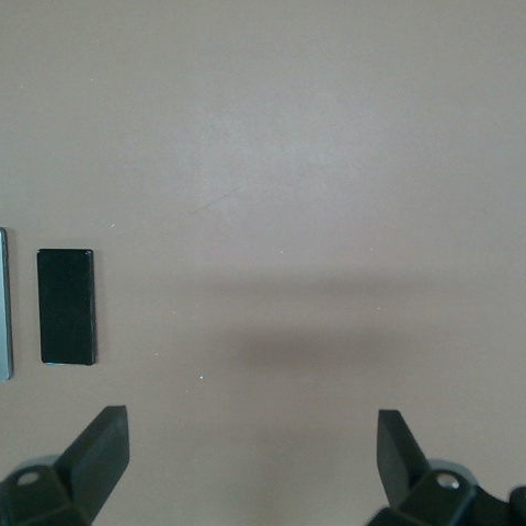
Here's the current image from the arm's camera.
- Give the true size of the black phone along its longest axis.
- The real-world length of the black phone comes to approximately 154 mm.
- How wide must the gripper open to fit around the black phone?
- The black phone is roughly 74 mm across.
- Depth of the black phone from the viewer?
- The depth at the black phone is 553 mm.
